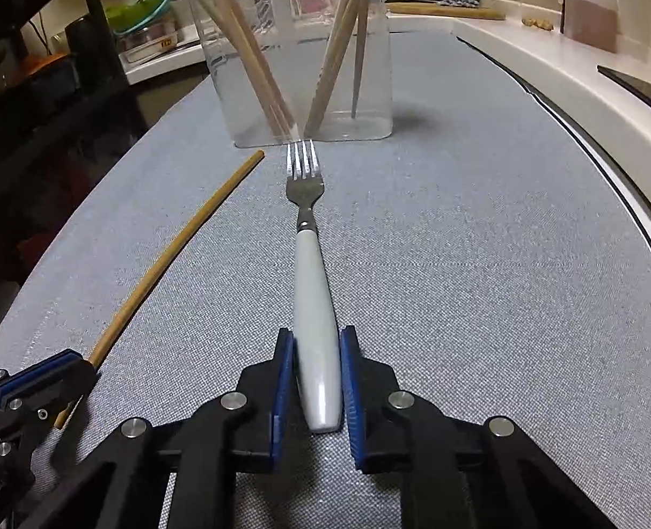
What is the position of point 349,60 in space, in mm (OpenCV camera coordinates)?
(18, -147, 205)

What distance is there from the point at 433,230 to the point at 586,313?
0.09 m

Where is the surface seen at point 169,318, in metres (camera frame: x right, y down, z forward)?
(-0.079, 0.028, 0.152)

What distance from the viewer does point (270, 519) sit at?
0.09 metres

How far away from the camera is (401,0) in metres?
0.77

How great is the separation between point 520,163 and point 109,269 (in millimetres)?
294

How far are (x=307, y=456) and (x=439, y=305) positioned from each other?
0.08 m

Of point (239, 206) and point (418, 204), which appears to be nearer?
point (418, 204)

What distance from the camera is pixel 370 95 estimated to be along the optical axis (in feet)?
0.73

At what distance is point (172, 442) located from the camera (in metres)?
0.07

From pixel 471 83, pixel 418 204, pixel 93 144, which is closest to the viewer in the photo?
pixel 418 204

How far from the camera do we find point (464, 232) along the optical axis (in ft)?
0.54

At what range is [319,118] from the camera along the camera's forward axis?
9.52 inches

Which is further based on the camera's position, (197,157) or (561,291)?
(197,157)

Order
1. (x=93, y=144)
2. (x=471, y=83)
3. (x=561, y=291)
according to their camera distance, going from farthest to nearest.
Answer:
(x=93, y=144), (x=471, y=83), (x=561, y=291)

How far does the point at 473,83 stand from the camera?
1.031 feet

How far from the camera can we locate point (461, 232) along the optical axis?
16.4 centimetres

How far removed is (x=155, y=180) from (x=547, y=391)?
1.016ft

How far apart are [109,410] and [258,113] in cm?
23.5

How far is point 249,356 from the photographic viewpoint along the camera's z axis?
0.436ft

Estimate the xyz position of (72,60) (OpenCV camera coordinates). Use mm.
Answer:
(-594, -481, 486)

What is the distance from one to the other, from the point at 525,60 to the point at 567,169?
197 millimetres

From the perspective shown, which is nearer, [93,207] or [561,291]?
[561,291]
